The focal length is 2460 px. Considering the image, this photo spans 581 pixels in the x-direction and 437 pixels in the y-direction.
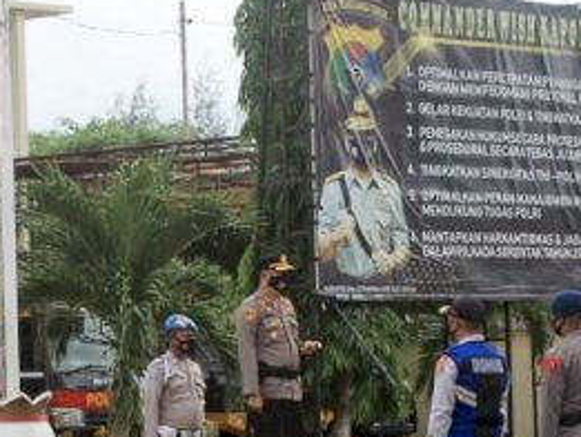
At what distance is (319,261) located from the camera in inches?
938

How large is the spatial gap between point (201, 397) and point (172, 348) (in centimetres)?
68

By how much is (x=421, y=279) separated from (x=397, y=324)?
225 cm

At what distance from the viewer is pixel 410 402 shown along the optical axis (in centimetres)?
2694

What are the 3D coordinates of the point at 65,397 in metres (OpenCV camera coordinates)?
(-2.87, 2.29, 31.28)

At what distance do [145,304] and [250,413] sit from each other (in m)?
8.41

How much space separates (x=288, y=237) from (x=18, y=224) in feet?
12.1

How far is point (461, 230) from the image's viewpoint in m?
25.4

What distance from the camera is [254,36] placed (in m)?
30.2

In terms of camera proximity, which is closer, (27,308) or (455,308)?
(455,308)

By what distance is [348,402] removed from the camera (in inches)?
1044

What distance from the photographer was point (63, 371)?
32413 millimetres

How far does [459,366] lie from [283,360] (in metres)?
3.09

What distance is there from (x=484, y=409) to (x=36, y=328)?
15.0 metres

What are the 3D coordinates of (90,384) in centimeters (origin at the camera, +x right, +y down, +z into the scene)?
(-262, 217, 3209)

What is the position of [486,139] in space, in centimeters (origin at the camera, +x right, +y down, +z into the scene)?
(202, -81, 2567)

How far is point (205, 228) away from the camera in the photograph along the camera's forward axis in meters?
25.0

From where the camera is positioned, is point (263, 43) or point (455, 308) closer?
point (455, 308)

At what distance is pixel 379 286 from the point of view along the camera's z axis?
80.0ft

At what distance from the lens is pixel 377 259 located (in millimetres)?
24404

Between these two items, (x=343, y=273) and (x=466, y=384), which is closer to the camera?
(x=466, y=384)
